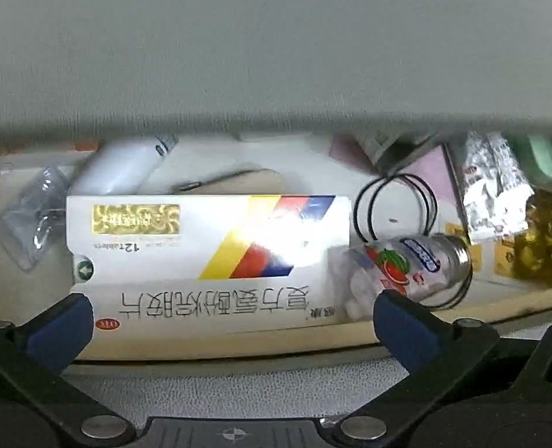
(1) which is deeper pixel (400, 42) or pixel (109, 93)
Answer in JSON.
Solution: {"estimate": "pixel (400, 42)"}
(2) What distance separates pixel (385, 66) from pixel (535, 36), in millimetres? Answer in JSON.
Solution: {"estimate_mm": 97}
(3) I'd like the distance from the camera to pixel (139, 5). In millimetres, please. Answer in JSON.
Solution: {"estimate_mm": 135}
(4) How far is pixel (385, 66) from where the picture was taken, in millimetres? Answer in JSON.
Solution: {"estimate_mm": 145}
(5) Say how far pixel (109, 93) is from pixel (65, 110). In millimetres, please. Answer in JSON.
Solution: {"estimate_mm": 15}
